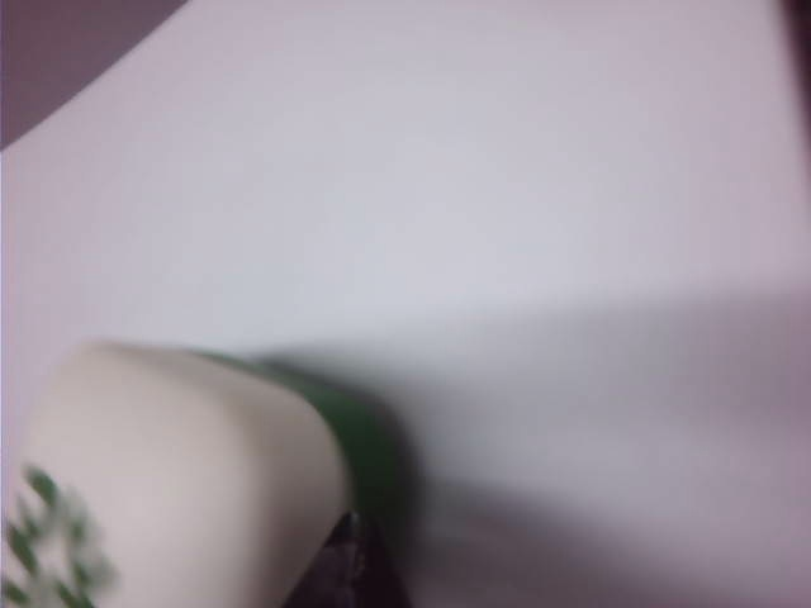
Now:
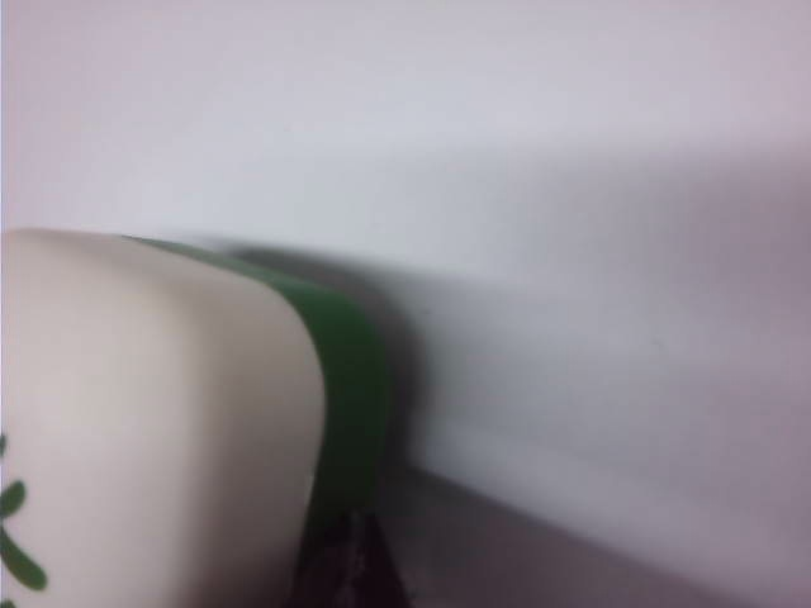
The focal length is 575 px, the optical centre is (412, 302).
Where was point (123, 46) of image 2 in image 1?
[104, 260]
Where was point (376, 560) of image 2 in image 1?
on the gripper
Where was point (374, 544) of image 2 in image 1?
on the gripper
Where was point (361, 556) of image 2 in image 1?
on the gripper
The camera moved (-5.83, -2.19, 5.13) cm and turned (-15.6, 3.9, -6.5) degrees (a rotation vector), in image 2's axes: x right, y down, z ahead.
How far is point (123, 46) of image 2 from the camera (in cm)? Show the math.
Match in image 1: (104, 260)
Lens distortion: small
Without the rotation = (104, 260) rotated by (15.6, -3.9, 6.5) degrees = (44, 48)
Shift in x = 44 - 123 = -79 px
Pixels from centre = 44 - 412 = -368 px
Depth = (focal length * move right - pixels from centre * move ahead) / shift = (575 * (-5.83) - (-368) * 5.13) / (-79) = (-3352.25 - (-1887.84)) / (-79) = -1464.41 / (-79) = 18.5 cm
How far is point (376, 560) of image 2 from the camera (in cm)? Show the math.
Match in image 1: it moves with the camera, so can't triangulate
Estimated depth ≈ 8.3 cm
